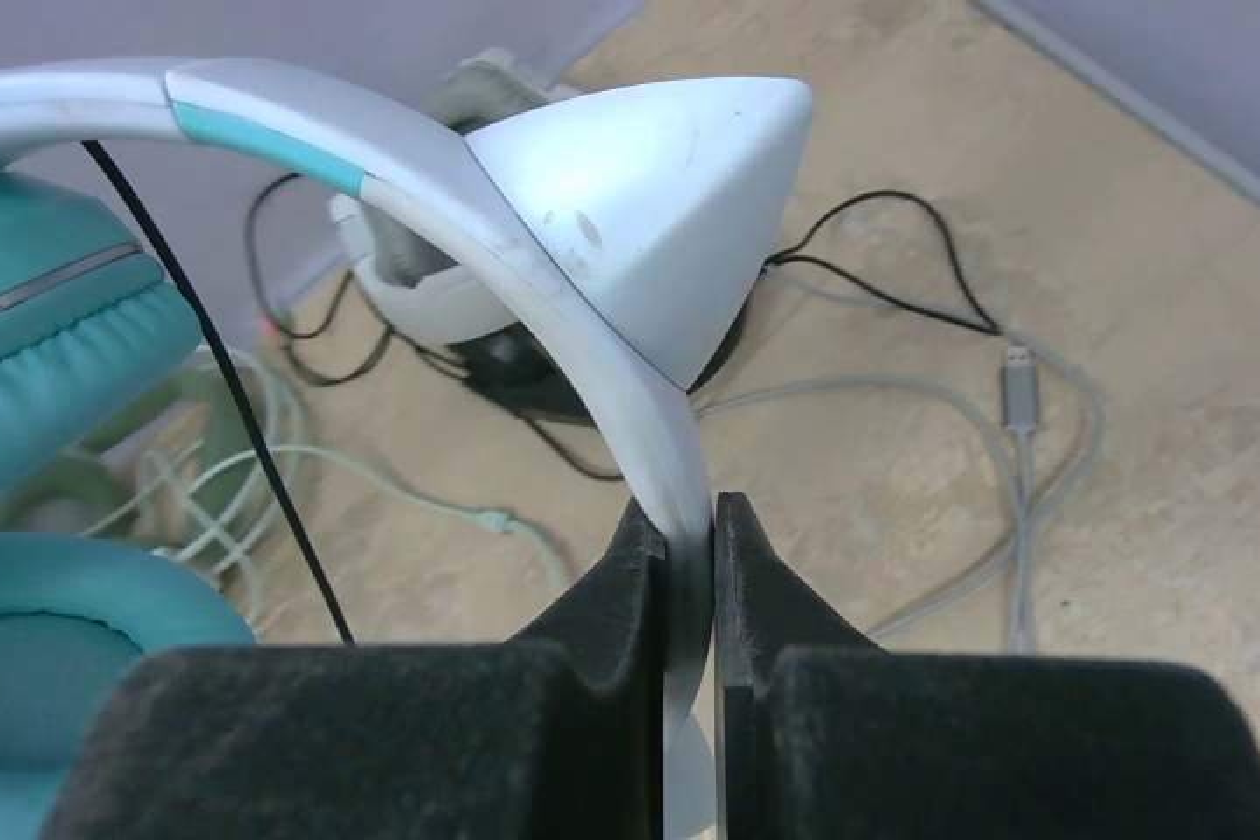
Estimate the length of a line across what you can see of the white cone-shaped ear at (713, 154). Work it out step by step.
Physical size ≈ 4.5 cm
Edges: (563, 272), (803, 84)
Size in the image = √((803 - 563)² + (272 - 84)²) = 305 px
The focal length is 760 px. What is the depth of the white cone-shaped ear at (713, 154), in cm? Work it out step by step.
Depth = focal length · physical size / size in the image = 760 · 4.5 / 305 = 11.2 cm
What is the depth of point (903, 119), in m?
0.473
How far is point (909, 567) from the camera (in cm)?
40.0
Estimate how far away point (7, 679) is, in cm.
14.4
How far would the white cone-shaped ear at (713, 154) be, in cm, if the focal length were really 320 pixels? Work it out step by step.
Depth = focal length · physical size / size in the image = 320 · 4.5 / 305 = 4.7 cm
